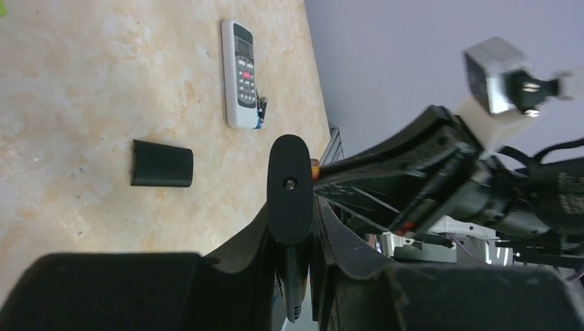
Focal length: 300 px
is the camera less than 20 inches away from the spot at 454,98
Format: JSON
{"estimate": false}
How far away does the spot at 38,167 sit from the point where this was shot in inches? Format: JSON
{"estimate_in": 7}
Give me the depth of the spot at 288,48. [inches] Format: JSON
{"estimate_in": 22}
